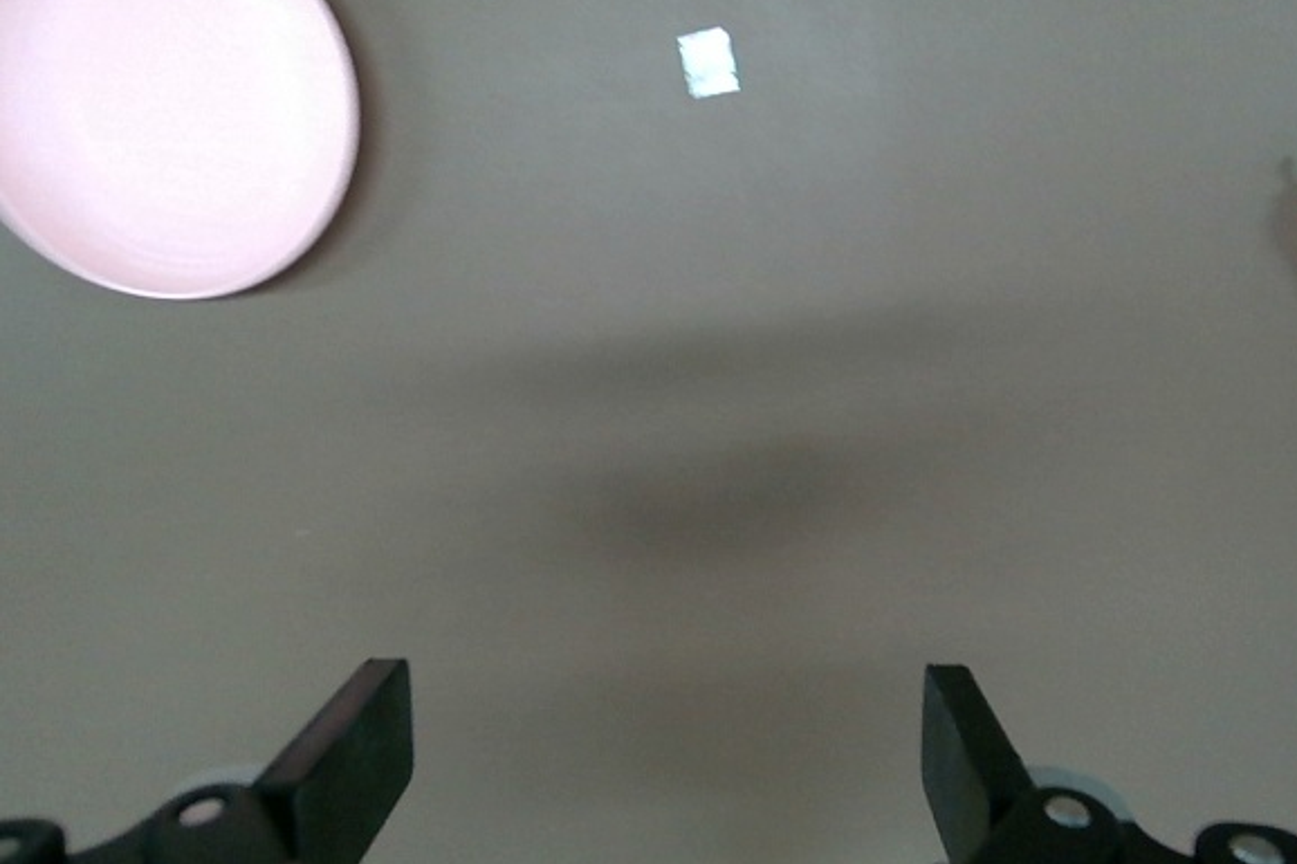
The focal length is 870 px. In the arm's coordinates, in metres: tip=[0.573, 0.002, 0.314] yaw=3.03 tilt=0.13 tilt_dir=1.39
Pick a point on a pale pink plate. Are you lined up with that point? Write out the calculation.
Pale pink plate: at (169, 86)
Spot straight below the gripper: (711, 339)
Offset right in the image ~ -0.277 m
Offset up in the image ~ 0.140 m
Image right, in the arm's axes = (cos(yaw), sin(yaw)) = (cos(3.03), sin(3.03)) = (-0.994, 0.111)
Image up, in the arm's axes = (-sin(yaw), cos(yaw)) = (-0.111, -0.994)
Move = offset right * image right + offset up * image up = -0.277 * (-0.994, 0.111) + 0.140 * (-0.111, -0.994) = (0.260, -0.170) m
New position = tip + move = (0.573, 0.002) + (0.260, -0.170) = (0.833, -0.168) m
Length of the move = sqrt(0.260**2 + (-0.170)**2) = 0.311 m
Lined up (within 0.02 m)? 0.311 >= 0.02, so no
